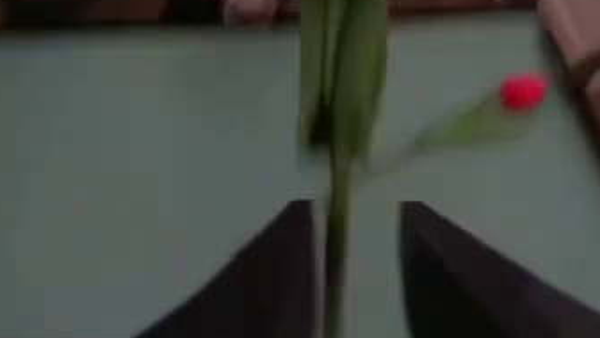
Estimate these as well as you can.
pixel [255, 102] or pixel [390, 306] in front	Pixel [390, 306]
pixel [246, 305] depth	2.7in
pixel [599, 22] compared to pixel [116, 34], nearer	Pixel [116, 34]
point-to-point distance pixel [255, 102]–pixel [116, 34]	6.3in
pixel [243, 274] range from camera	3.0in
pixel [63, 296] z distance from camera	17.0in
